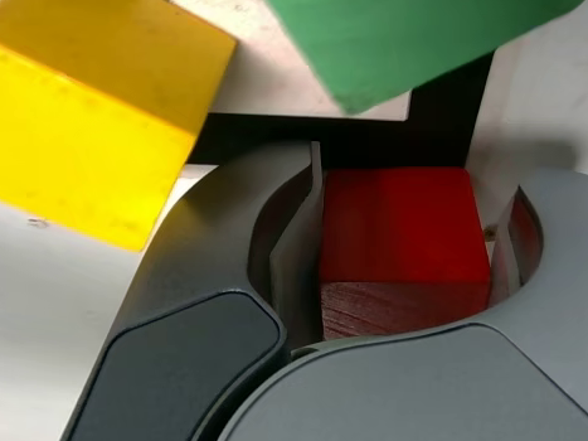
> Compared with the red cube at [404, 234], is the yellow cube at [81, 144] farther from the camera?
Nope.
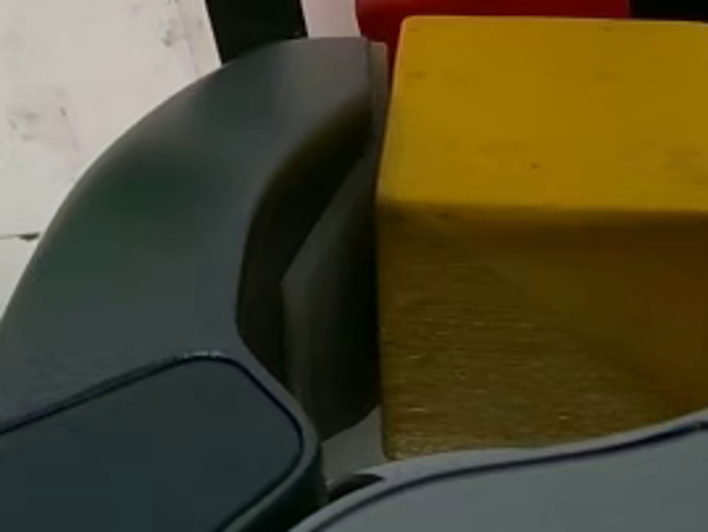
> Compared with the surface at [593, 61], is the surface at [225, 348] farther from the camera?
Nope.
